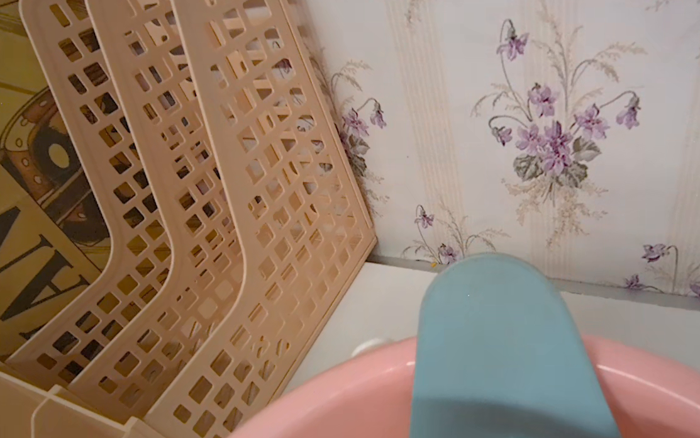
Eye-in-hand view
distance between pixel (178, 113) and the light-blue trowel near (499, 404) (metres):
0.344
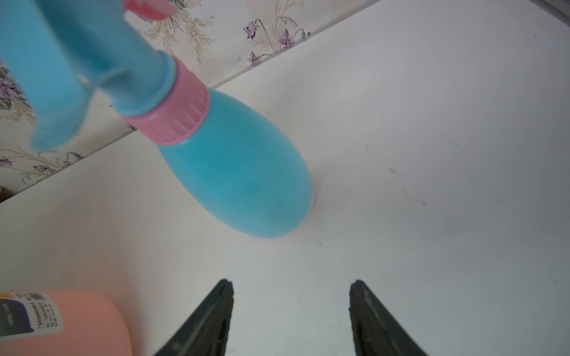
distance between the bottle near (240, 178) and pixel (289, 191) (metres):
0.039
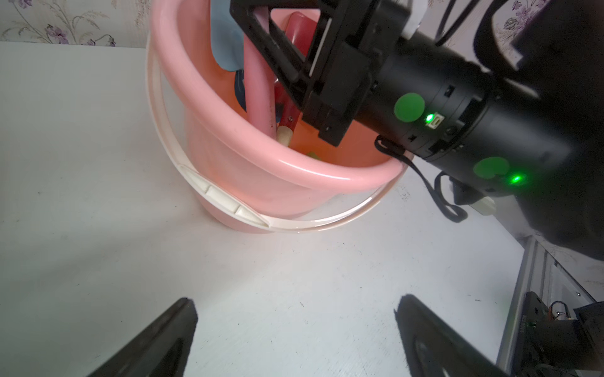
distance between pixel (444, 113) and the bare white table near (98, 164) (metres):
0.338
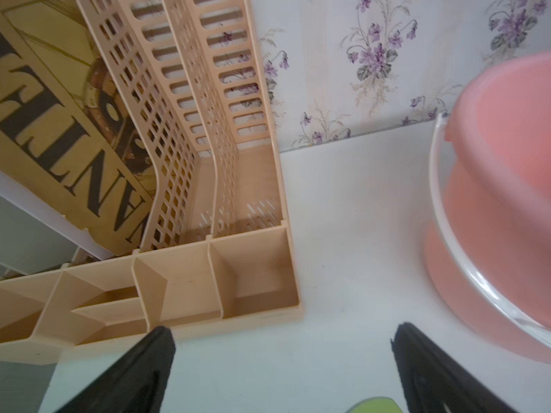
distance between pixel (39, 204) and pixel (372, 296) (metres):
0.327
